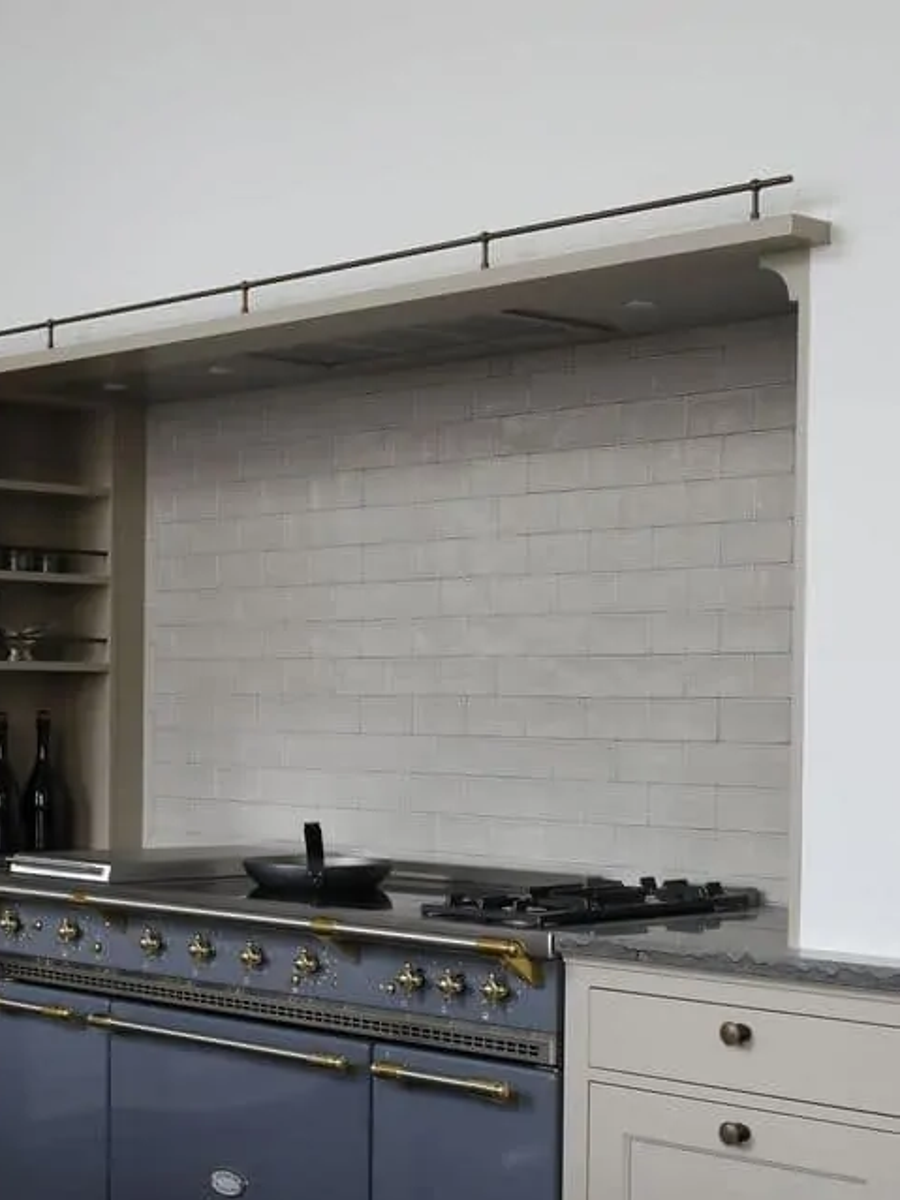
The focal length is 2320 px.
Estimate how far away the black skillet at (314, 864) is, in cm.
474.2
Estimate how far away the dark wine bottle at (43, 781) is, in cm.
606.2
